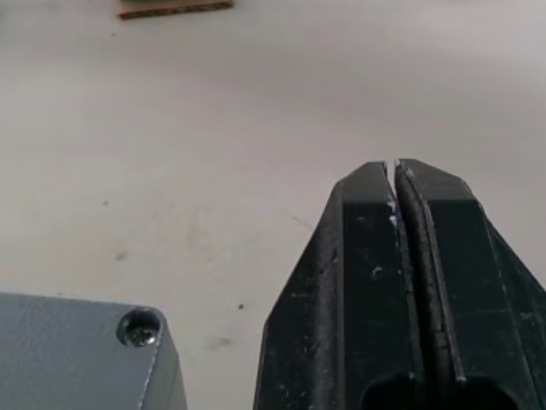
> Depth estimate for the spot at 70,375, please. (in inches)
4.7 in
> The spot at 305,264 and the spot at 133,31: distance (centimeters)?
22.1 cm
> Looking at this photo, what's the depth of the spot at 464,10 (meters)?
0.290 m
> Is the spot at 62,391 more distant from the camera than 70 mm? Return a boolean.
true
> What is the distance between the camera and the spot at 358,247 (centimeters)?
7.0 cm
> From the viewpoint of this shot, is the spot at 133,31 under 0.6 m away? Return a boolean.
true
